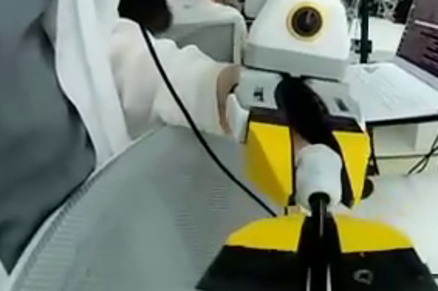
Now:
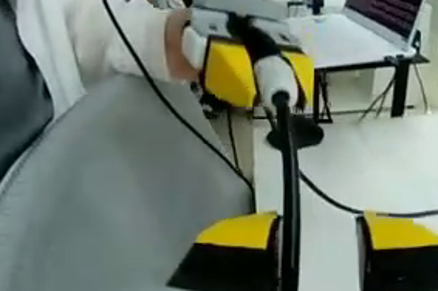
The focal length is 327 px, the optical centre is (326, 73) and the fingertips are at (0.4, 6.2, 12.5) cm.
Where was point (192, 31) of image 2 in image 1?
[236, 100]
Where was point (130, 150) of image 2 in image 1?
[176, 205]
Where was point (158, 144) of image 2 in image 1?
[203, 195]
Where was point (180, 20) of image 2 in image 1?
[229, 79]
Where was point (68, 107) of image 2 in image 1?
[113, 157]
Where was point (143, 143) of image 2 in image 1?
[187, 193]
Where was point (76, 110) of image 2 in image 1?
[121, 160]
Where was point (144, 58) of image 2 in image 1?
[193, 111]
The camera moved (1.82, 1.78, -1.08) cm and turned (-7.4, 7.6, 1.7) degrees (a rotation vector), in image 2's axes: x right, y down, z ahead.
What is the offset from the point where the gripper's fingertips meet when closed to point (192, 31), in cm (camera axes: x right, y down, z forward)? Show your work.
Same point in image 1: (236, 100)
Lens distortion: too large to triangulate
Depth by eye ≈ 20.3 cm
Right of the camera ≈ -8.9 cm
Down from the camera ≈ -2.7 cm
From the fingertips = (right, down, depth) - fingertips = (-8.9, -2.7, 20.3) - (0.4, 6.2, 12.5) = (-9.3, -8.9, 7.8) cm
Would the fingertips close on that exact spot? no
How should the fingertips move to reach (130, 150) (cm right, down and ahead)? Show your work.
Same point in image 1: (176, 205)
Lens distortion: too large to triangulate
Depth by eye ≈ 25.7 cm
Right of the camera ≈ -18.1 cm
Down from the camera ≈ 7.2 cm
From the fingertips = (right, down, depth) - fingertips = (-18.1, 7.2, 25.7) - (0.4, 6.2, 12.5) = (-18.5, 1.0, 13.2) cm
Would the fingertips close on that exact spot? no
